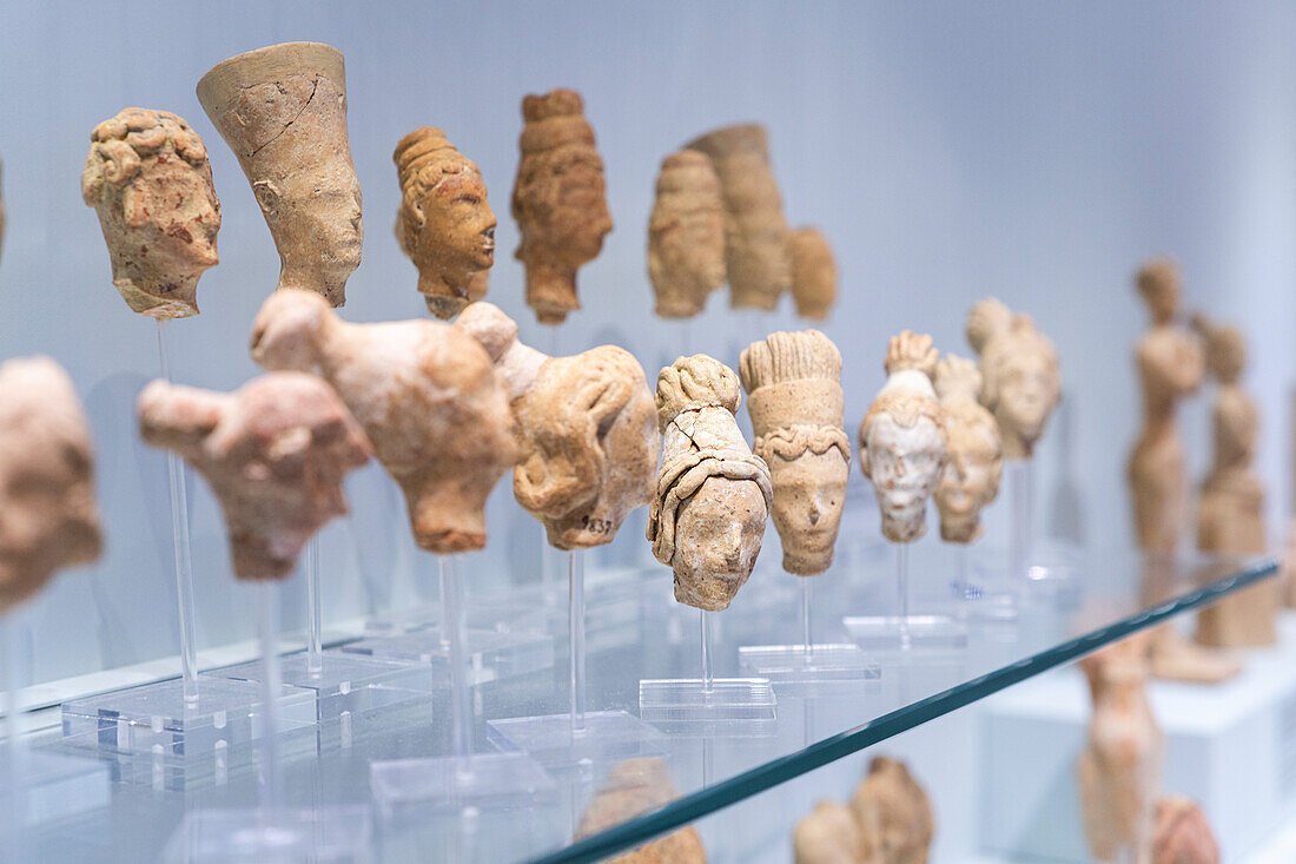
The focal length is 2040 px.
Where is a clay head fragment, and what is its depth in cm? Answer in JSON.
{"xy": [407, 404], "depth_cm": 44.0}
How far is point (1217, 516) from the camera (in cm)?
101.0
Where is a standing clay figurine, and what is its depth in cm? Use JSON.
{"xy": [1234, 500], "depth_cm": 100.8}
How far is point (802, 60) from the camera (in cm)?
80.2
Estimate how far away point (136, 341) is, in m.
0.573
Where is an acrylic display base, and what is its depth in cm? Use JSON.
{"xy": [179, 719], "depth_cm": 50.6}
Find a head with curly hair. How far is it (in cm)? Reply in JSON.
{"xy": [801, 441], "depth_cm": 54.8}
